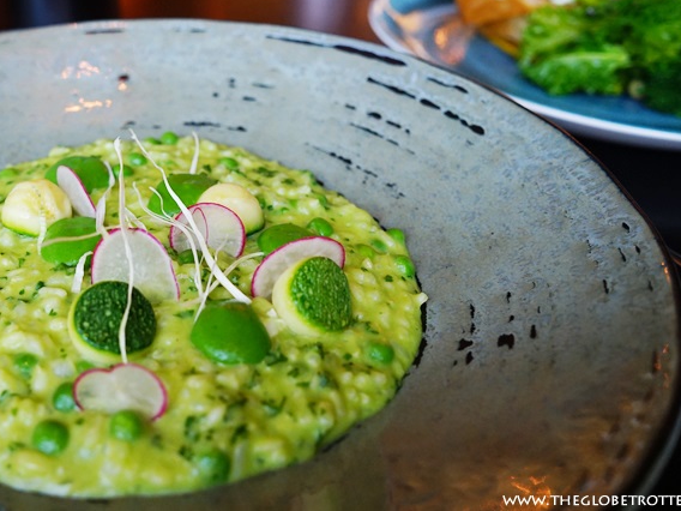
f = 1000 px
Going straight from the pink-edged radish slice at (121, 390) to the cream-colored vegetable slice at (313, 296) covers 0.055 m.
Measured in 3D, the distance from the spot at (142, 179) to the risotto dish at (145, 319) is 0.076 m.
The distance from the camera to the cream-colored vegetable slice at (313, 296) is 0.258 m.
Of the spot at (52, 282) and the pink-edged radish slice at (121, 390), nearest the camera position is the pink-edged radish slice at (121, 390).
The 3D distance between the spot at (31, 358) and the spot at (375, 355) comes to 0.087 m.
